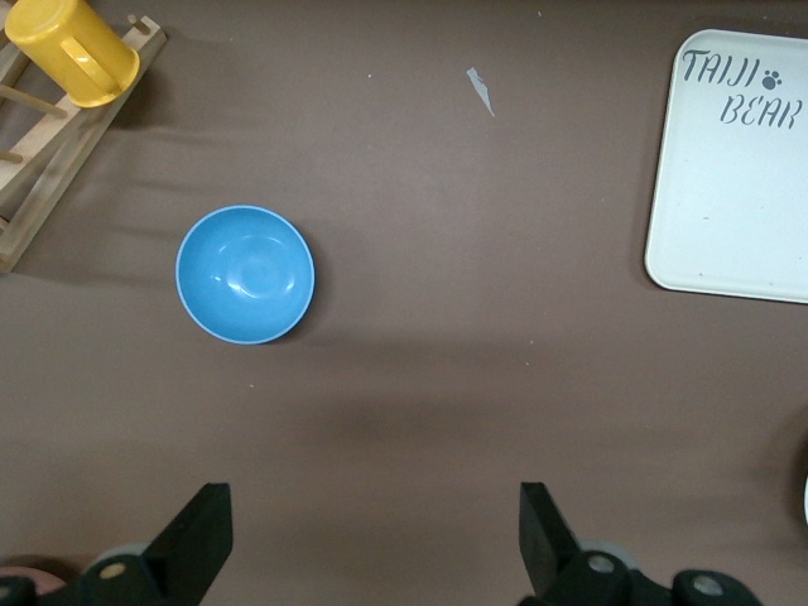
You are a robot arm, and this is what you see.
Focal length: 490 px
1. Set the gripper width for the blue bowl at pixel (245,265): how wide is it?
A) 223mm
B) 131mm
B)
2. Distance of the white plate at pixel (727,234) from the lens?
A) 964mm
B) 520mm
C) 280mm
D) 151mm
B)
